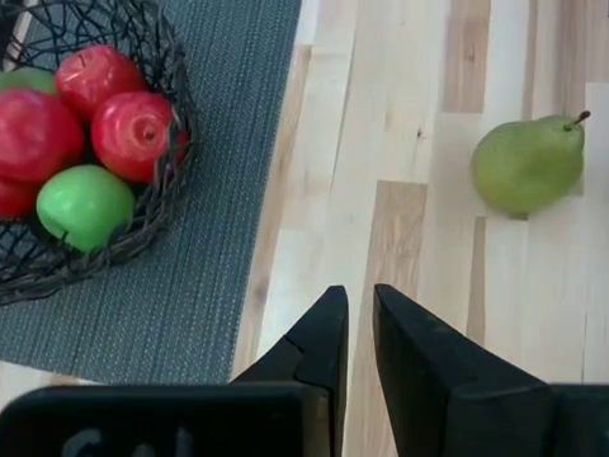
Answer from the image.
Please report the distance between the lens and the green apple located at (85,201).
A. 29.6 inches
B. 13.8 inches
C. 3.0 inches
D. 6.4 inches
B.
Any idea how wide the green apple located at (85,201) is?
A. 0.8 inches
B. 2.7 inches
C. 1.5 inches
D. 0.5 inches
B.
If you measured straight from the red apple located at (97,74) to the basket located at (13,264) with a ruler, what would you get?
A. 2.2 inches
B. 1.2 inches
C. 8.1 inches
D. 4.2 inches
C.
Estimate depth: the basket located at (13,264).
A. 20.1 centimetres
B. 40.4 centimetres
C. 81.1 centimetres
B.
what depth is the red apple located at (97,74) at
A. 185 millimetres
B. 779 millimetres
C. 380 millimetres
C.
